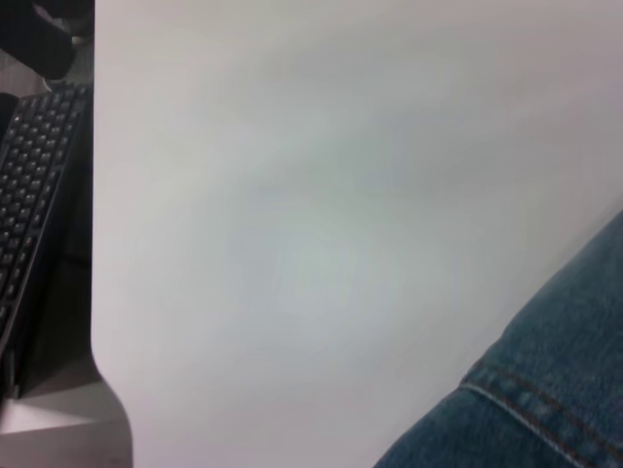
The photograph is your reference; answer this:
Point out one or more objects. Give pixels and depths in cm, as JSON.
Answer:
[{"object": "keyboard", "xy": [29, 185], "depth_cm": 65.7}]

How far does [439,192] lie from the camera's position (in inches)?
11.30

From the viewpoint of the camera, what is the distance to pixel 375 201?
297 millimetres

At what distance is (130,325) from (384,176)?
0.154 metres

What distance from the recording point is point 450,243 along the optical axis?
0.273 metres

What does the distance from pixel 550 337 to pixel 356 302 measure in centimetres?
8.9

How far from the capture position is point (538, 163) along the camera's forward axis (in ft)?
0.905

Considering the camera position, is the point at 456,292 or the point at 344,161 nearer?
the point at 456,292

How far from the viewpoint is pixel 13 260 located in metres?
0.620

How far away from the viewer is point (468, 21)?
33.0 centimetres

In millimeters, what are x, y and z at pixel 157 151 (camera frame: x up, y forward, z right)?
(52, 368, -100)

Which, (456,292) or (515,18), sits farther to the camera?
(515,18)

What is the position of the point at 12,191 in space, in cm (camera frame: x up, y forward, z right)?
(4.9, 66.3, -34.0)

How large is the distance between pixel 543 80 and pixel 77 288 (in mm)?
466

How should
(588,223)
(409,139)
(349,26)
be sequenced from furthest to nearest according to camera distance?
(349,26), (409,139), (588,223)

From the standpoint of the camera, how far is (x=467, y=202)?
0.279 meters

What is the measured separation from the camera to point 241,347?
11.21 inches
